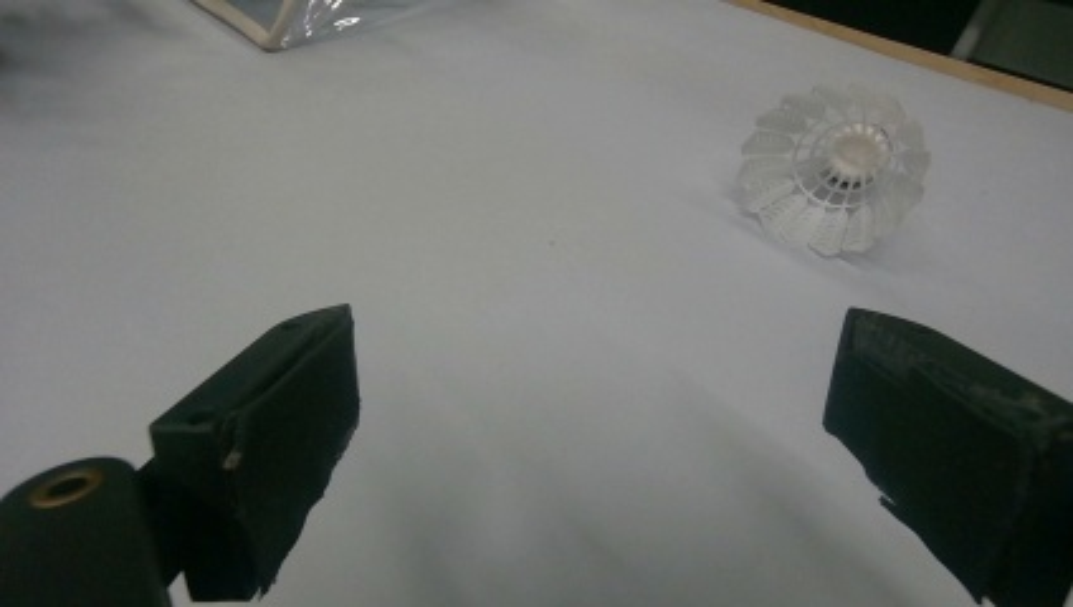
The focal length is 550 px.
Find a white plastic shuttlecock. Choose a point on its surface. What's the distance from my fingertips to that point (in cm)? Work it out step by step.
Where the fingertips would meet: at (579, 335), depth ≈ 11.2 cm
White plastic shuttlecock: at (833, 170), depth ≈ 22.0 cm
Forward = object depth − fingertip depth = 22.0 − 11.2 = 10.8 cm
Right of the fingertips ≈ 11.1 cm
Down from the fingertips ≈ -6.0 cm
Total distance = √(forward² + right² + down²) = √(10.8² + 11.1² + (-6.0)²) = 16.6 cm
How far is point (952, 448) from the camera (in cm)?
6.8
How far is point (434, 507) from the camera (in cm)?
14.0
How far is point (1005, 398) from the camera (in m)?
0.064
